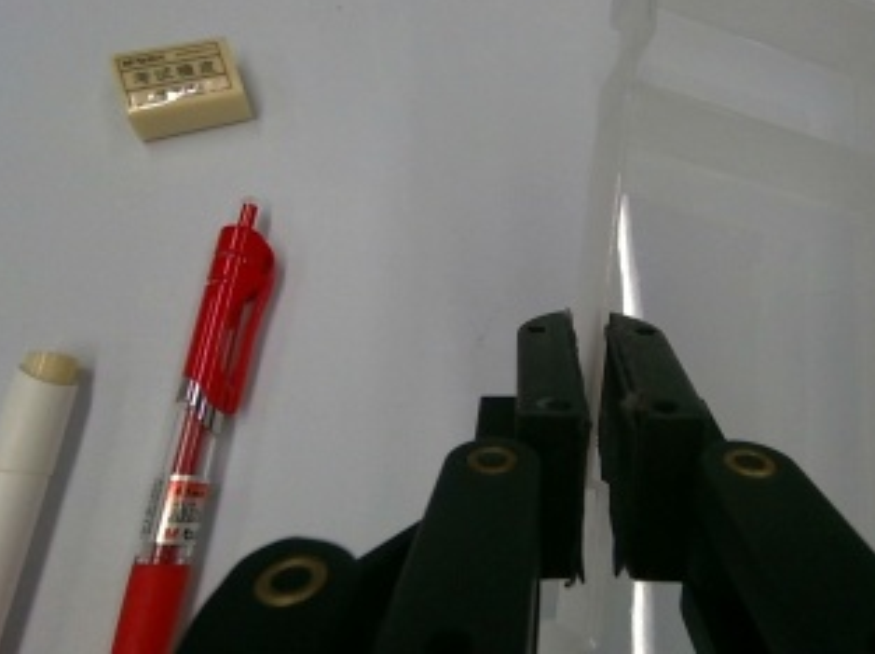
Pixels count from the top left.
If I flick the cream eraser sideways toward whichever left-or-right border of the image is farthest, does it go right or left?
1) left 2) right
=> 2)
Is the cream eraser neither left of the centre nor in the exact middle of the photo?
1) no 2) yes
=> 1)
